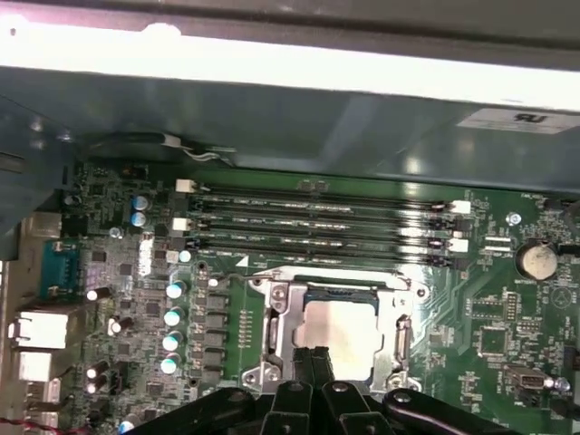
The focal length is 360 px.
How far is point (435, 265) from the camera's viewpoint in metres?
0.207

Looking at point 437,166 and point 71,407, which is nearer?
point 437,166

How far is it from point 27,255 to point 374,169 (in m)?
0.182

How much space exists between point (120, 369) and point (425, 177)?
0.197 meters

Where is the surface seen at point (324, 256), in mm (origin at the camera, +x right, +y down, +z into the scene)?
(21, 20, 207)

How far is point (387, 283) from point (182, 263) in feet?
0.387

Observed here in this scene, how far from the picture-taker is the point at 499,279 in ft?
0.691

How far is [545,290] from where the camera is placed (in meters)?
0.211

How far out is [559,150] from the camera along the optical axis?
127 millimetres

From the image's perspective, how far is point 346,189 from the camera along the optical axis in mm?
208

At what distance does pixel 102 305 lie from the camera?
0.205 metres

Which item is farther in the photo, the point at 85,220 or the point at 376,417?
the point at 85,220

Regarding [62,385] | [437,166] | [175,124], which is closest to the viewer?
[175,124]

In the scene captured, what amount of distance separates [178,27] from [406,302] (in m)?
0.186

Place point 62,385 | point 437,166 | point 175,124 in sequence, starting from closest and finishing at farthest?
point 175,124
point 437,166
point 62,385

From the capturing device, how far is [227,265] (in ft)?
0.678

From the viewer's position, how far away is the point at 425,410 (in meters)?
0.102

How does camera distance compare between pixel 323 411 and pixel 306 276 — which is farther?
pixel 306 276

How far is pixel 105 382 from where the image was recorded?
197 millimetres

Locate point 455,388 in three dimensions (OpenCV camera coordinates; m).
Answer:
(0.098, 0.098, 0.209)

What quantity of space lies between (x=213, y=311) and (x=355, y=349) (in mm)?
83

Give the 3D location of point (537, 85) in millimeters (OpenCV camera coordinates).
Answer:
(41, -23, 59)

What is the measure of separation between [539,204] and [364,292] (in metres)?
0.118
